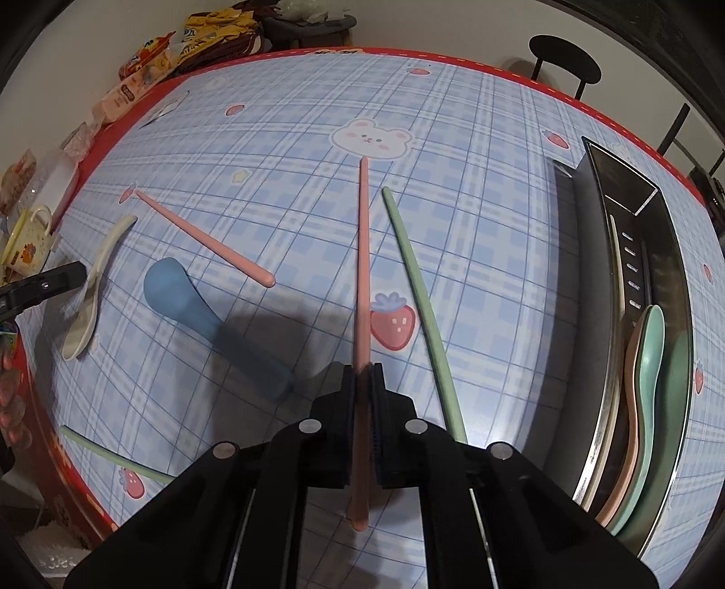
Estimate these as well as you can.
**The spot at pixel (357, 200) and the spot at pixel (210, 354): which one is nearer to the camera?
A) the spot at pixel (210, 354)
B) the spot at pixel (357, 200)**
A

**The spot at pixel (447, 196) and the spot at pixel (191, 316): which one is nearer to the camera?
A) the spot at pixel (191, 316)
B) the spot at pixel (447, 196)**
A

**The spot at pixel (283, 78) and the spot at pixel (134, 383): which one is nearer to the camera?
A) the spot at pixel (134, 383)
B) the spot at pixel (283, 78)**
A

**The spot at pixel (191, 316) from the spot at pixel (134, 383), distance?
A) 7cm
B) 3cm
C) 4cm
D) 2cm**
A

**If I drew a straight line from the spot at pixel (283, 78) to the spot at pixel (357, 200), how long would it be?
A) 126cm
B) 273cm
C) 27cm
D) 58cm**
C

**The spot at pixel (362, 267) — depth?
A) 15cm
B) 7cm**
A

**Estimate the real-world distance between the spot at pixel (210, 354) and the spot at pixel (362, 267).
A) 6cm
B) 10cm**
B

